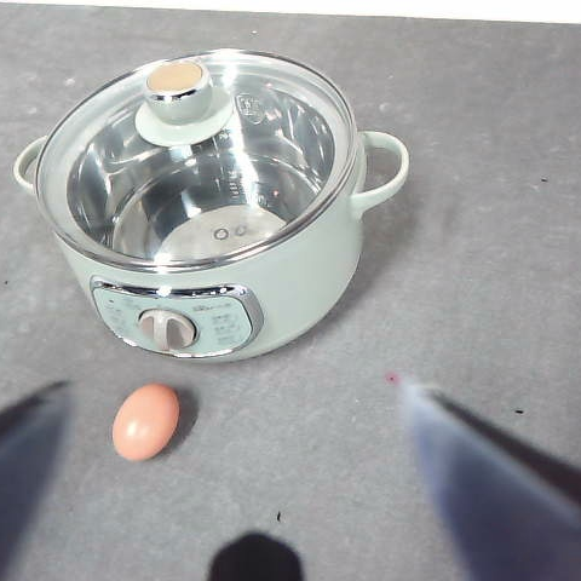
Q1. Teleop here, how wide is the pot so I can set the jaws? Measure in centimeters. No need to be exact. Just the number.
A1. 24

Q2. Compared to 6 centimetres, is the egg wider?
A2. No

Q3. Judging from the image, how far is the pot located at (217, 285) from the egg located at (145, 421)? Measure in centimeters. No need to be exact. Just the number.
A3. 12

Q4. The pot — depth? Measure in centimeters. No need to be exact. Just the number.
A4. 35

